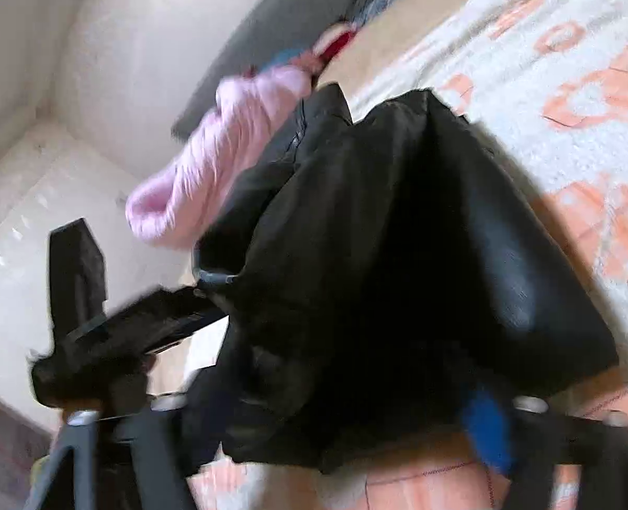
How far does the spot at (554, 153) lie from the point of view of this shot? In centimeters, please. 15.3cm
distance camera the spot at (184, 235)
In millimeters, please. 1208mm
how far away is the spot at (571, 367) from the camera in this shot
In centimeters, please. 8.1cm
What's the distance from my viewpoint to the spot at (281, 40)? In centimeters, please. 167.4cm
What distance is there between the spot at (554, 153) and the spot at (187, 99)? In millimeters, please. 2623mm
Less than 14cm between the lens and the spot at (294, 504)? no
